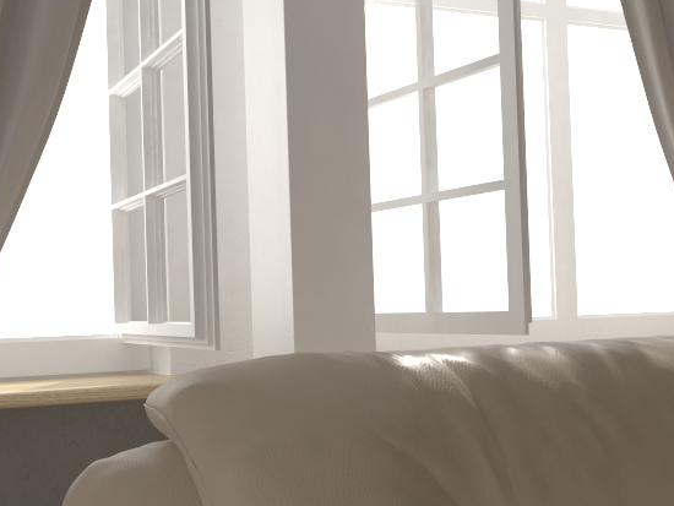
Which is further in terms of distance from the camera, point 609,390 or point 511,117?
point 511,117

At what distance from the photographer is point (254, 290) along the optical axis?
244 centimetres

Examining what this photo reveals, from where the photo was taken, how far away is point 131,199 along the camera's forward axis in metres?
2.36

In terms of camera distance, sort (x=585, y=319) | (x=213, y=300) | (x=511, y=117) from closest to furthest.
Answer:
(x=213, y=300) < (x=511, y=117) < (x=585, y=319)

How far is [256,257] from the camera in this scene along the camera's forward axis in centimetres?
243

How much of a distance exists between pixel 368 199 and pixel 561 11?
1.26 meters

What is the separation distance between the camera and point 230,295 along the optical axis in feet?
8.55

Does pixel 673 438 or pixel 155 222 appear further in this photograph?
pixel 155 222

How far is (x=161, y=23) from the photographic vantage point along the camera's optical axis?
8.39 feet

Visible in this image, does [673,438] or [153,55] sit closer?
[673,438]

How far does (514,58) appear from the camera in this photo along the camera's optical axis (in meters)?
2.33

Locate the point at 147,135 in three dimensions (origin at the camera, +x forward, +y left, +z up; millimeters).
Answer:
(2272, 399, 248)

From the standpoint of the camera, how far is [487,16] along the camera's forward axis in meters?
3.20

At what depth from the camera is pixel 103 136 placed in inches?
103

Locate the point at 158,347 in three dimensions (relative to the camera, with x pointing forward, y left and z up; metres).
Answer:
(2.58, 0.43, -0.23)

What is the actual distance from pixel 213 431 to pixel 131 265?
153 centimetres

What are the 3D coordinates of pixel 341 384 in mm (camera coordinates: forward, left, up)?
(1189, -4, -143)

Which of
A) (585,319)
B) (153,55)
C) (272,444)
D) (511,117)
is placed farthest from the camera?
(585,319)

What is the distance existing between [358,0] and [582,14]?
47.1 inches

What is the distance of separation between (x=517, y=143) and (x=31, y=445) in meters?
1.24

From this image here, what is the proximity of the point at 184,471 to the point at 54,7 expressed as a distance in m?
0.84

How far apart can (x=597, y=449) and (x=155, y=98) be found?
53.7 inches

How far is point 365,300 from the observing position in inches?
93.2
